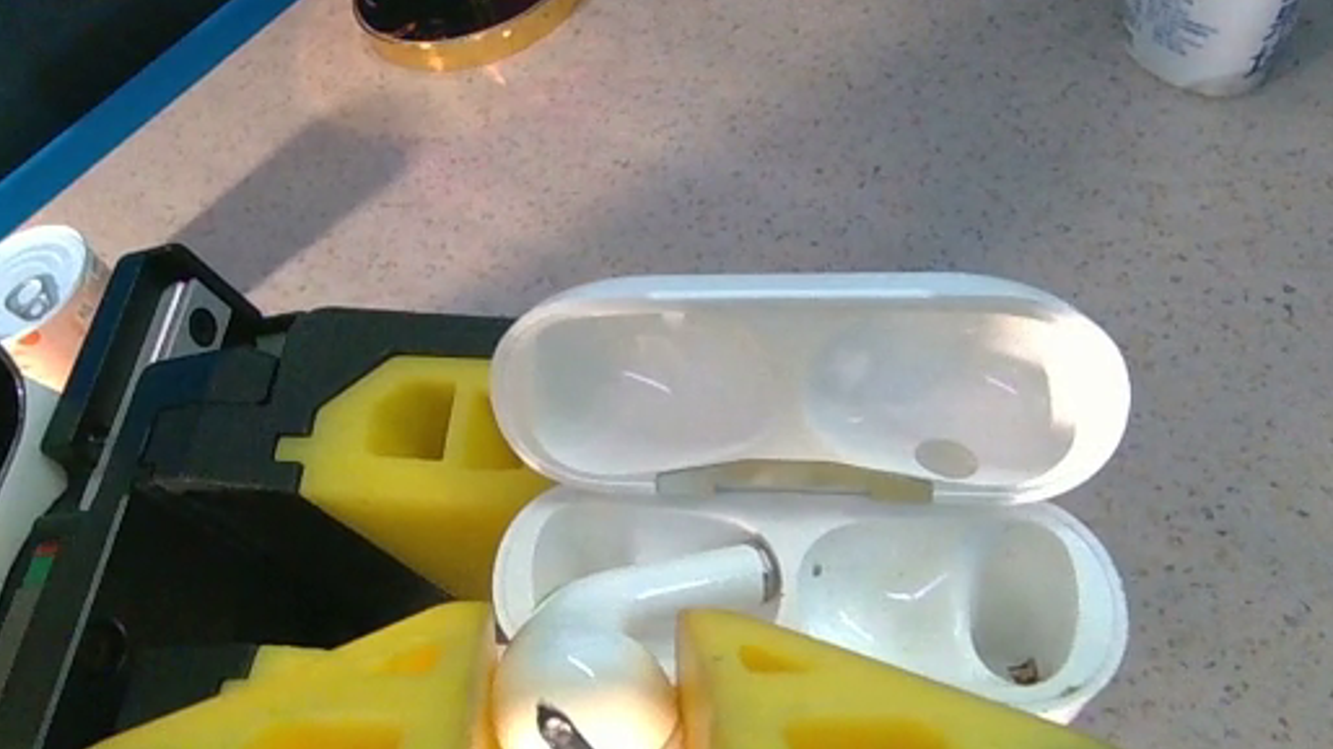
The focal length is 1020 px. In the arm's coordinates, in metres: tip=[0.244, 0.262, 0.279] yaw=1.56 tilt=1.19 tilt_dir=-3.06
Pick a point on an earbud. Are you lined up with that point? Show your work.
Earbud: at (584, 701)
Going straight down, the gripper lands at: (589, 659)
Error right in the picture ≈ 0.001 m
Error up in the picture ≈ -0.007 m
Picture right, in the arm's axes = (cos(yaw), sin(yaw)) = (cos(1.56), sin(1.56)) = (0.011, 1.000)
Picture up, in the arm's axes = (-sin(yaw), cos(yaw)) = (-1.000, 0.011)
Move = error right · picture right + error up · picture up = 0.001 · (0.011, 1.000) + (-0.007) · (-1.000, 0.011) = (0.007, 0.001) m
Target = tip + move = (0.244, 0.262) + (0.007, 0.001) = (0.251, 0.263) m
Distance to move = √(0.007² + 0.001²) = 0.007 m
Lined up (within 0.02 m)? 0.007 < 0.02, so yes
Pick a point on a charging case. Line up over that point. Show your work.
Charging case: at (885, 428)
Going straight down, the gripper lands at: (589, 659)
Error right in the picture ≈ 0.031 m
Error up in the picture ≈ 0.020 m
Picture right, in the arm's axes = (cos(yaw), sin(yaw)) = (cos(1.56), sin(1.56)) = (0.011, 1.000)
Picture up, in the arm's axes = (-sin(yaw), cos(yaw)) = (-1.000, 0.011)
Move = error right · picture right + error up · picture up = 0.031 · (0.011, 1.000) + 0.020 · (-1.000, 0.011) = (-0.020, 0.031) m
Target = tip + move = (0.244, 0.262) + (-0.020, 0.031) = (0.224, 0.293) m
Distance to move = √((-0.020)² + 0.031²) = 0.037 m
Lined up to begin with (within 0.02 m)? 0.037 ≥ 0.02, so no
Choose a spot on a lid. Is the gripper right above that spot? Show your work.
Lid: at (971, 387)
Going straight down, the gripper lands at: (589, 659)
Error right in the picture ≈ 0.039 m
Error up in the picture ≈ 0.021 m
Picture right, in the arm's axes = (cos(yaw), sin(yaw)) = (cos(1.56), sin(1.56)) = (0.011, 1.000)
Picture up, in the arm's axes = (-sin(yaw), cos(yaw)) = (-1.000, 0.011)
Move = error right · picture right + error up · picture up = 0.039 · (0.011, 1.000) + 0.021 · (-1.000, 0.011) = (-0.021, 0.039) m
Target = tip + move = (0.244, 0.262) + (-0.021, 0.039) = (0.223, 0.301) m
Distance to move = √((-0.021)² + 0.039²) = 0.044 m
Lined up (within 0.02 m)? 0.044 ≥ 0.02, so no
